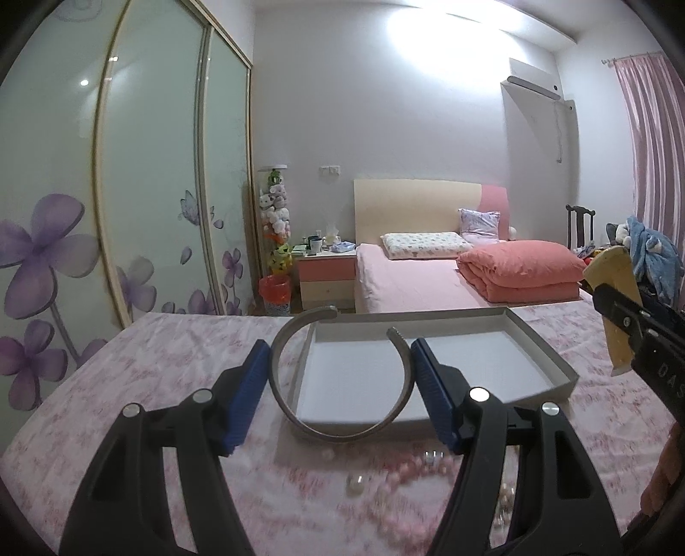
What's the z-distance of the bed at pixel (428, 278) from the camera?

1.487m

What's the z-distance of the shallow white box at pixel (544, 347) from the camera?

0.277m

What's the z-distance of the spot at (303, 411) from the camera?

0.253m

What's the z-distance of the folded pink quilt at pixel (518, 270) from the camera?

1.066m

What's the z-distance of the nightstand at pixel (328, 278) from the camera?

2.045m

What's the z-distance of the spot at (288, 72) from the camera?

1.820m

